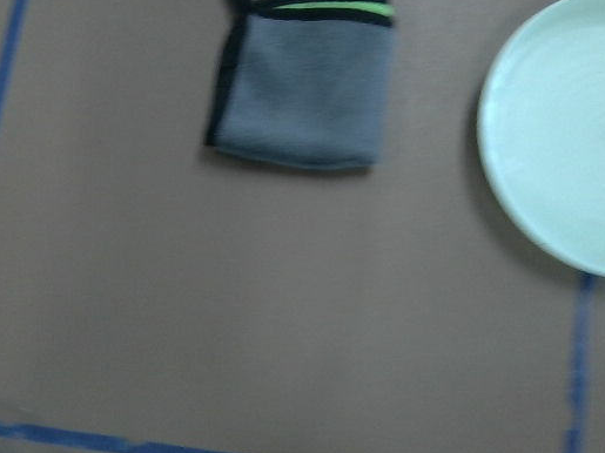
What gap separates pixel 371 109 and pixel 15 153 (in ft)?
0.77

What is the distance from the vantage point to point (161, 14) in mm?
365

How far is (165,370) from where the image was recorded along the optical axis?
332 mm

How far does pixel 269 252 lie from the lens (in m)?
0.34

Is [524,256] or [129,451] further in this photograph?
[524,256]

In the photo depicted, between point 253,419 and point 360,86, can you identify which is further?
point 360,86

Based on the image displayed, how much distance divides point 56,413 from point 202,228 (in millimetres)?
143

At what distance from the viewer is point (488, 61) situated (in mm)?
366

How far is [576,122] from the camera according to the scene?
0.36 m

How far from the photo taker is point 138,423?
32.7cm

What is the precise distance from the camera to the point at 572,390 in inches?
13.14

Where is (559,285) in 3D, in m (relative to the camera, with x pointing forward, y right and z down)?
(0.343, 0.159, 0.037)

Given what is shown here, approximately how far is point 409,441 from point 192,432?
5.13 inches

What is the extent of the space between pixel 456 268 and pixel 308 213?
99mm

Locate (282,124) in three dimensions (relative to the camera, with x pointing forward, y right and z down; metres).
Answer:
(0.345, -0.013, -0.065)

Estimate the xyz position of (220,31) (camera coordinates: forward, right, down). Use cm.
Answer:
(36.5, -5.6, -13.3)

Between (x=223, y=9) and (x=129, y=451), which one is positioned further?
(x=223, y=9)

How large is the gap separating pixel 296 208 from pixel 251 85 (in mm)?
86

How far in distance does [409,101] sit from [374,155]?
0.05m

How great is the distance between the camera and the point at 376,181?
351mm

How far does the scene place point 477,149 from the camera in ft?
1.17
